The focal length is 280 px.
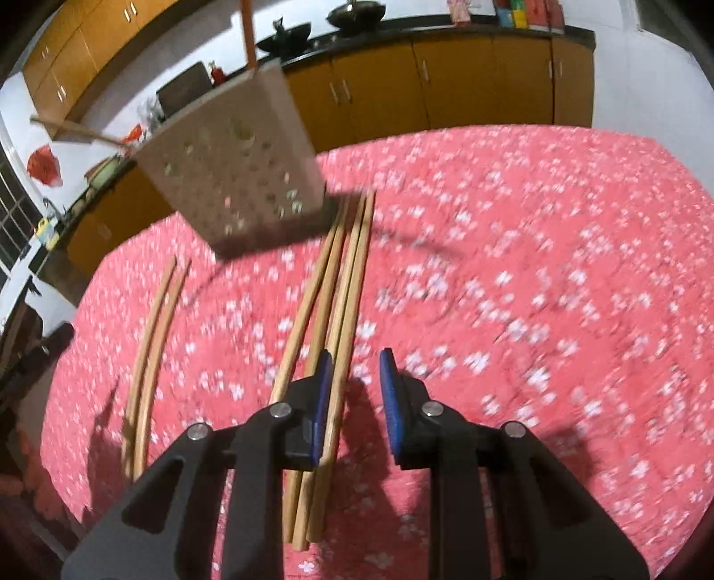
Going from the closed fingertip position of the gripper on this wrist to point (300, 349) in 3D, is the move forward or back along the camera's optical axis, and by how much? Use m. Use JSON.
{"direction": "forward", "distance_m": 0.037}

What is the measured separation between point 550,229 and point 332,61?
1.234 m

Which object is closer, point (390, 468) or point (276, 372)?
point (390, 468)

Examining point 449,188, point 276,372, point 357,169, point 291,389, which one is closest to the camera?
point 291,389

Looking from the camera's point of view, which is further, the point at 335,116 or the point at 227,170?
the point at 335,116

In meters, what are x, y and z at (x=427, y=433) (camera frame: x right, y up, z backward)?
(0.021, -0.042, -0.071)

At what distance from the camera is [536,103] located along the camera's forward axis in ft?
3.252

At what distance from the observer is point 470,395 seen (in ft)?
0.401

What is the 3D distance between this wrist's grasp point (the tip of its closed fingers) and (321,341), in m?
0.041

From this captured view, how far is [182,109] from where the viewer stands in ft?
4.199

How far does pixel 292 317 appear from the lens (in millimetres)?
183

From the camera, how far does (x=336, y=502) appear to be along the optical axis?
0.106 metres

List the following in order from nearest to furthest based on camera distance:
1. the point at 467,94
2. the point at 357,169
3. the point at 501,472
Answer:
the point at 501,472 → the point at 357,169 → the point at 467,94

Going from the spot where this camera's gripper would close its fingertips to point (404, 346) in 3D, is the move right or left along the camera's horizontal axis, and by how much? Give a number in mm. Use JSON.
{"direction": "right", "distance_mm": 26}

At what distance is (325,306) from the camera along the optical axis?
0.176m

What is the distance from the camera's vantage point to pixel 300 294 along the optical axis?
195 mm

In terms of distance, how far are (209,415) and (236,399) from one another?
0.026 meters

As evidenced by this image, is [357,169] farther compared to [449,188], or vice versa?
[357,169]

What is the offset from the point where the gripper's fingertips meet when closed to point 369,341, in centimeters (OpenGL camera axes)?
(0.7, 0.7, -2.8)

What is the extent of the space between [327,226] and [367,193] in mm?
54

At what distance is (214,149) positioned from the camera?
0.158 meters

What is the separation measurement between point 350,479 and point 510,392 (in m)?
0.091

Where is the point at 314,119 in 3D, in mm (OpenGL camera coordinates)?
(-199, 821, -1122)

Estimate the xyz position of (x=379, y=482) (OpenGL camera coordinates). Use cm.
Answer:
(1.1, -9.3, -10.8)

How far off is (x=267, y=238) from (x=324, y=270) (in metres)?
0.072

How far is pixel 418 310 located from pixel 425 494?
10.4 cm

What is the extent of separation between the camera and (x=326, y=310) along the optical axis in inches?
6.89
